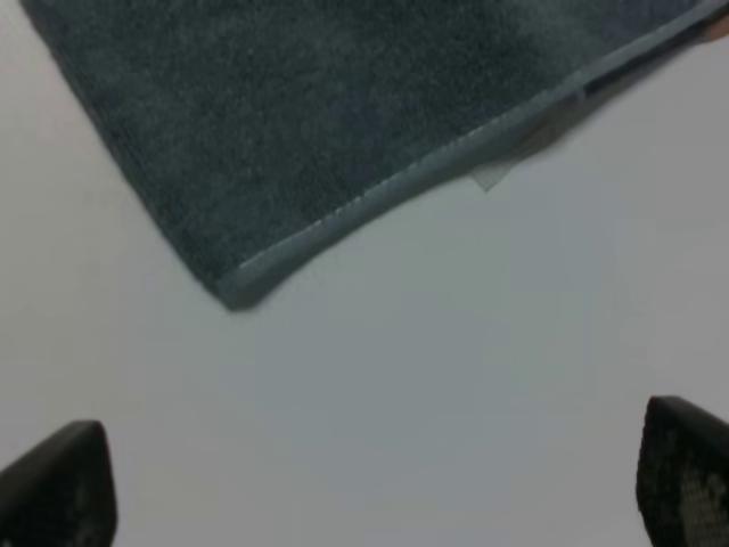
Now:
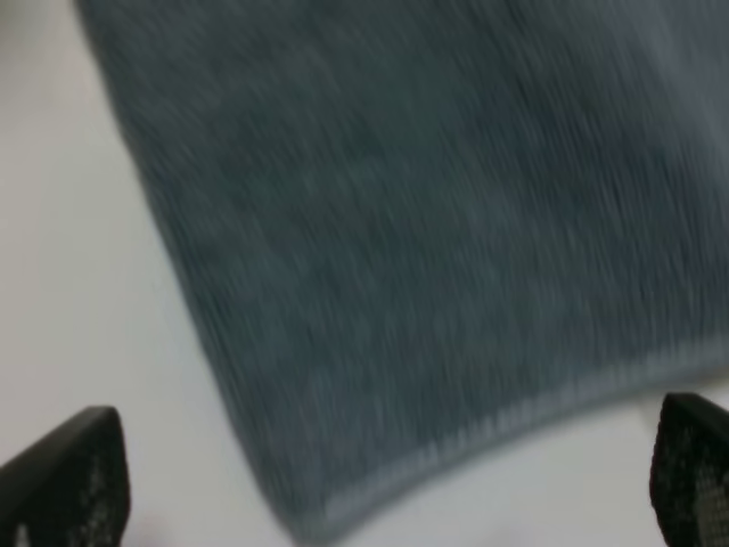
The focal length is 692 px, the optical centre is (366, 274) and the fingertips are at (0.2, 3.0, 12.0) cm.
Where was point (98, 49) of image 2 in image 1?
out of view
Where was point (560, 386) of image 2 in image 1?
[408, 163]
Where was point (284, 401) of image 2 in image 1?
[193, 197]
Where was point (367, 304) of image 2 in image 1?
[246, 122]
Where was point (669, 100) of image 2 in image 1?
out of view
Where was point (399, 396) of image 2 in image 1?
[284, 184]
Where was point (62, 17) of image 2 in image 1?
out of view
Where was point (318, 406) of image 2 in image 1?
[220, 198]
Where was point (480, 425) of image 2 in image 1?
[351, 203]
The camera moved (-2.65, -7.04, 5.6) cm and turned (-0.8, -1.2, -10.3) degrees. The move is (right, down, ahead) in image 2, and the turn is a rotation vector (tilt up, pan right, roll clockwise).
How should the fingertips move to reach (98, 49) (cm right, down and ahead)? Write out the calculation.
In image 1: out of view, so can't triangulate
Estimated depth ≈ 17.9 cm
Right of the camera = (x - centre x) × depth / focal length = (98 - 366) × 17.9 / 692 = -6.9 cm
Down from the camera = (y - centre y) × depth / focal length = (49 - 274) × 17.9 / 692 = -5.8 cm
Offset = (right, down, depth) - fingertips = (-6.9, -5.8, 17.9) - (0.2, 3.0, 12.0) = (-7.1, -8.8, 5.9) cm
Is that point where the fingertips would close? no
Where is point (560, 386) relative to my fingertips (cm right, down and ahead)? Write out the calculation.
In image 1: (408, 163)
Lens distortion: small
Corrected for the turn = (408, 163) rotated by (0.8, 1.2, 10.3) degrees = (443, 164)
Parallax in y = 164 - 386 = -222 px
Pixels from centre = 164 - 274 = -110 px
Depth = (focal length × move down - pixels from centre × move ahead) / parallax = (692 × (-7.04) - (-110) × 5.6) / (-222) = (-4871.68 - (-616)) / (-222) = -4255.68 / (-222) = 19.2 cm
Right of the camera = (x - centre x) × depth / focal length = (560 - 366) × 19.2 / 692 = 5.4 cm
Down from the camera = (y - centre y) × depth / focal length = (386 - 274) × 19.2 / 692 = 3.1 cm
Offset = (right, down, depth) - fingertips = (5.4, 3.1, 19.2) - (0.2, 3.0, 12.0) = (5.2, 0.1, 7.2) cm
Is that point where the fingertips would close? no
